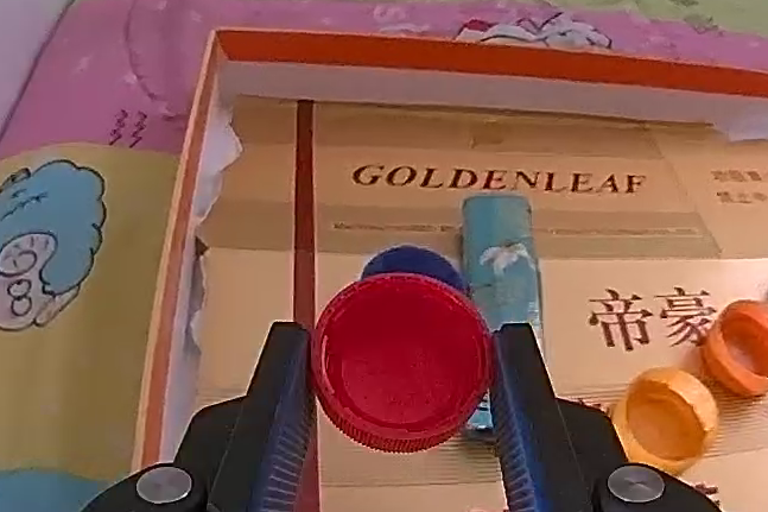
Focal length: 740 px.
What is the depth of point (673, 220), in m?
0.265
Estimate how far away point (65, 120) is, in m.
0.270
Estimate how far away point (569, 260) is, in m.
0.240
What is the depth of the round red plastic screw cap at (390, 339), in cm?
12.3
